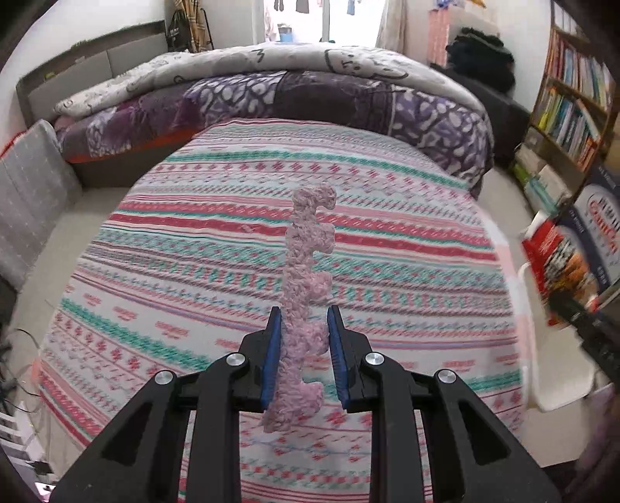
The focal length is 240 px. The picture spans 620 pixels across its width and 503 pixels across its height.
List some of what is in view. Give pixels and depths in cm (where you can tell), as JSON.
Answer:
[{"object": "cup", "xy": [554, 263]}, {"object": "pink foam strip", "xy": [306, 271], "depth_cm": 12.0}, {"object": "grey cushion", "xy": [27, 194]}, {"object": "striped blanket", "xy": [194, 271], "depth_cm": 23.8}]

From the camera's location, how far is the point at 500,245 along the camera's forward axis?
26.1cm

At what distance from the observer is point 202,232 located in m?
0.269

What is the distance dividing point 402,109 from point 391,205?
0.981 ft

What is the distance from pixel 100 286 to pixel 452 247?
0.447 meters

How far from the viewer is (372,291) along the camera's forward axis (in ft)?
0.741

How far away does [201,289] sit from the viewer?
8.84 inches

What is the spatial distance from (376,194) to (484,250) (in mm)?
170

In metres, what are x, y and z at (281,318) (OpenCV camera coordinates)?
(-0.012, 0.030, 0.112)

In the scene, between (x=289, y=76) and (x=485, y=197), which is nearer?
(x=289, y=76)

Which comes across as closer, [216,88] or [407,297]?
[407,297]

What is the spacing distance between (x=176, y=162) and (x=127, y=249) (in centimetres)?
19.6

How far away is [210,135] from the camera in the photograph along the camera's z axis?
42.3cm

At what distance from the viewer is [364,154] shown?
36.4 centimetres

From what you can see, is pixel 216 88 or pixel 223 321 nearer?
pixel 223 321

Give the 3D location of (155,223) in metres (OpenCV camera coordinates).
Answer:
(-0.206, -0.045, 0.279)

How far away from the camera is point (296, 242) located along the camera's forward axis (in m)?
0.125

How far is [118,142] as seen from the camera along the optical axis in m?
0.558
